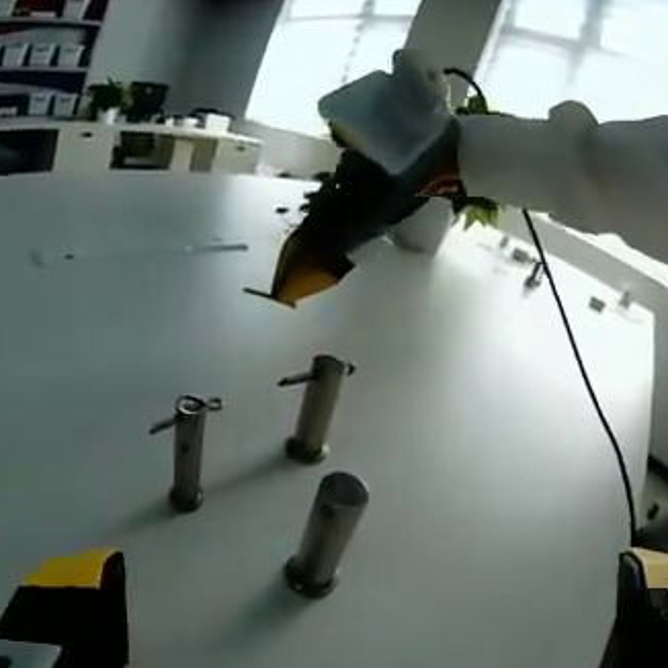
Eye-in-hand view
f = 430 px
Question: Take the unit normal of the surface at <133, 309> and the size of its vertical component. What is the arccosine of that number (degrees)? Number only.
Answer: 0

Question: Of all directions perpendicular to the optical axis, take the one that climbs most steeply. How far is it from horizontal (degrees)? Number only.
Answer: 65

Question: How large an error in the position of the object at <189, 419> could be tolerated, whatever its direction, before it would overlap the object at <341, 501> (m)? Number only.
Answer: 0.054

